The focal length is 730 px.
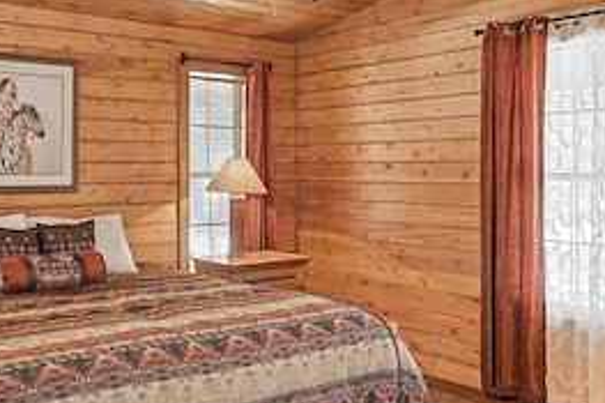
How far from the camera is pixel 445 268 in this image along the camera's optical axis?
15.9 ft

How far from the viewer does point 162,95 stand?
4.93m

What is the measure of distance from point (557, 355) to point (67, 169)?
3018 millimetres

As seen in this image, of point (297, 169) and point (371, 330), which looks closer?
point (371, 330)

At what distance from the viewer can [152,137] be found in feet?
16.1

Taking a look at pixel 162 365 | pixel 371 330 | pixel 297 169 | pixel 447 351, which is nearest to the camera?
pixel 162 365

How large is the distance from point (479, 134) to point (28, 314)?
2878 millimetres

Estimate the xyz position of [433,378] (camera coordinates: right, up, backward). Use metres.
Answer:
(0.80, -1.12, -4.95)

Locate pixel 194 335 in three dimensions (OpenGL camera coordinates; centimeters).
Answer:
(-42, -50, -278)

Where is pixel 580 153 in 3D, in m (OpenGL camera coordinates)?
(1.45, 0.27, -4.18)

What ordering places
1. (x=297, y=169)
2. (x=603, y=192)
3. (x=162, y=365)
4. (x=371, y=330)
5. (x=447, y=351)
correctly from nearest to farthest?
(x=162, y=365) → (x=371, y=330) → (x=603, y=192) → (x=447, y=351) → (x=297, y=169)

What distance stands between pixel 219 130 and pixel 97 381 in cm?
321

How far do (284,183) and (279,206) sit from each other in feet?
0.61

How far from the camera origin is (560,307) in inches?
170

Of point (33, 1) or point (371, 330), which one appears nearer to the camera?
point (371, 330)

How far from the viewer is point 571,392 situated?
14.0ft

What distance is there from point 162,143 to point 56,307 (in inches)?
80.8

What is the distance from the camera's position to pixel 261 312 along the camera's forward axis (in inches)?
123

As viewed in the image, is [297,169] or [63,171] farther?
[297,169]

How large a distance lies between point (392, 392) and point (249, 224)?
2.28 metres

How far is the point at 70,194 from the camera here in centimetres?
450

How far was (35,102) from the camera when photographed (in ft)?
14.0

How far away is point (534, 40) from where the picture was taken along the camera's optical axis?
4.28 m
